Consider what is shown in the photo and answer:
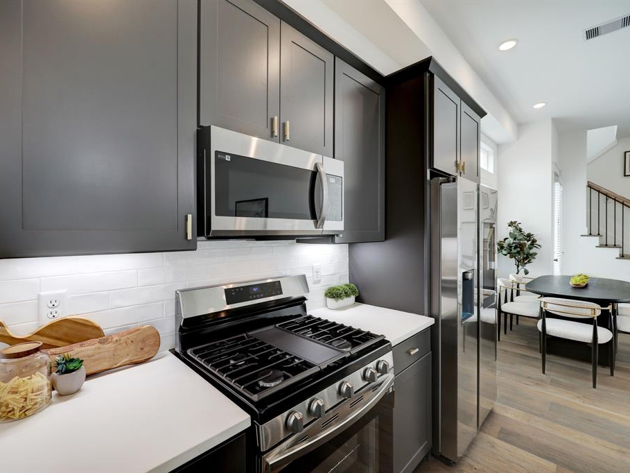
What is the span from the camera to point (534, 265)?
202 inches

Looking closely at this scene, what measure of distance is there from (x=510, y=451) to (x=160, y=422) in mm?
2238

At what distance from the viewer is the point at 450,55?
290 cm

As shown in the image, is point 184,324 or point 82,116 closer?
point 82,116

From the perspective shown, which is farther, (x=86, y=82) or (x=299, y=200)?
(x=299, y=200)

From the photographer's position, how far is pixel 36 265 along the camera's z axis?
3.48 feet

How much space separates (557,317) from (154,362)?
4.13m

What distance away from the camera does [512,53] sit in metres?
3.13

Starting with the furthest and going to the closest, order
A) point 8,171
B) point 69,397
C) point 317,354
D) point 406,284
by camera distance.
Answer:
1. point 406,284
2. point 317,354
3. point 69,397
4. point 8,171

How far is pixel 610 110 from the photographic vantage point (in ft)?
15.4

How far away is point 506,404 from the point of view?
102 inches

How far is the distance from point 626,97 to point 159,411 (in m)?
6.05

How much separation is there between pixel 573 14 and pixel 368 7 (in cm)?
188

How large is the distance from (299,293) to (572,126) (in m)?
5.98

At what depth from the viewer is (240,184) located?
1.23 meters

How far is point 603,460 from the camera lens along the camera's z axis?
6.58 feet

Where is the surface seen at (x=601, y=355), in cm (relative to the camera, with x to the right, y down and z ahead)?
(289, 120, 328)

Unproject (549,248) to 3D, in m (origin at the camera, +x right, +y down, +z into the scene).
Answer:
(3.57, 0.18, 4.94)

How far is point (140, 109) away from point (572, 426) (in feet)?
10.7

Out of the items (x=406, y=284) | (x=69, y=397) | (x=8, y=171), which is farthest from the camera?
(x=406, y=284)

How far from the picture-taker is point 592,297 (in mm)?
3071

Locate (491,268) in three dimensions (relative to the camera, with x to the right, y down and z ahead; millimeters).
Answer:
(1277, 228, 2331)

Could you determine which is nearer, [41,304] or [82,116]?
[82,116]
